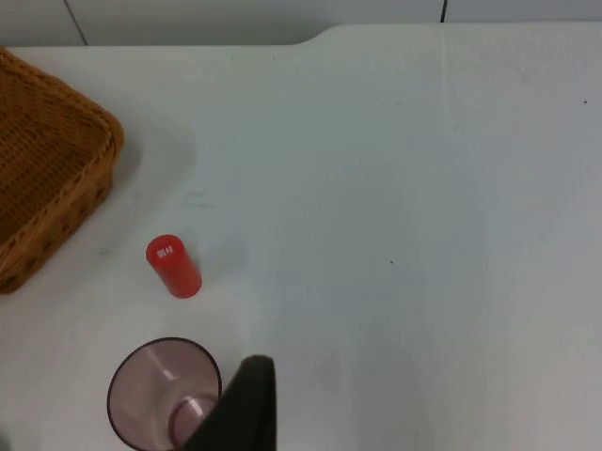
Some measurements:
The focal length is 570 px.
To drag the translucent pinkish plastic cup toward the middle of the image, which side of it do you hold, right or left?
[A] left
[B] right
B
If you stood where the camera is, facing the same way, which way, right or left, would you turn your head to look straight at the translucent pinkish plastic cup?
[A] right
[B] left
B
